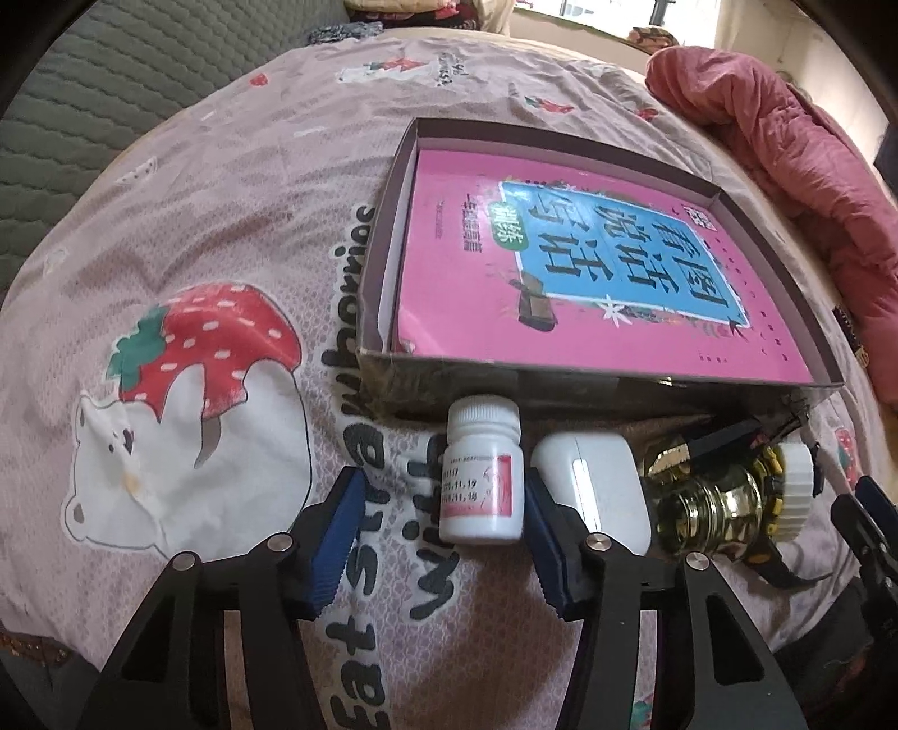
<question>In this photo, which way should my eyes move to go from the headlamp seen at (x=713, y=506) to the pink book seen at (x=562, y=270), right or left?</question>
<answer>left</answer>
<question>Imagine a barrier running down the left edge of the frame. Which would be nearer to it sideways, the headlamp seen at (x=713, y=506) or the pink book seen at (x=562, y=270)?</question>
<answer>the pink book</answer>
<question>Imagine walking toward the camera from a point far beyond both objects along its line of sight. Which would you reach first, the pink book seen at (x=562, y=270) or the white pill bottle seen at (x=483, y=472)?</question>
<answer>the pink book</answer>
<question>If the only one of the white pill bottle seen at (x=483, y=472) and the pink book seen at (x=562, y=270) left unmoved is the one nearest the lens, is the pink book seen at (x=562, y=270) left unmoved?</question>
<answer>no</answer>
